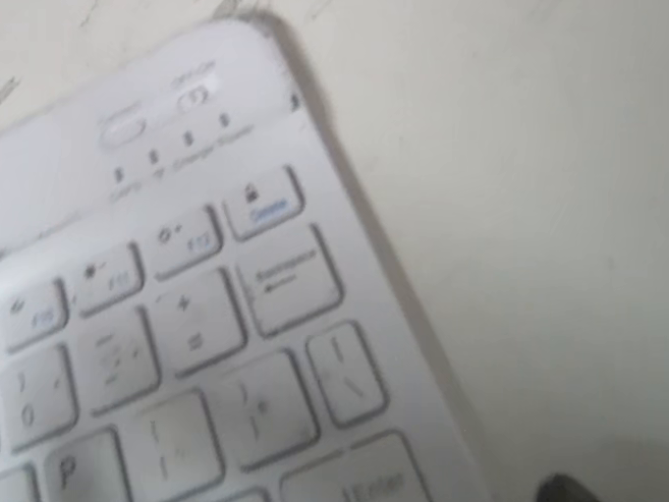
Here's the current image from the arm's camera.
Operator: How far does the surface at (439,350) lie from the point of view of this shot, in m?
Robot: 0.122
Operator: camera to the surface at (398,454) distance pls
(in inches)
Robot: 4.7
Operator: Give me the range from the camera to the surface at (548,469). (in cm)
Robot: 11.6
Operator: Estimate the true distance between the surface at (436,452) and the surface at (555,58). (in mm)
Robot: 66
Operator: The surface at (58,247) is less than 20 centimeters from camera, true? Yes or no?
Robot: Yes
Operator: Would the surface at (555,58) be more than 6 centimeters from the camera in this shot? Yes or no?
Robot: Yes
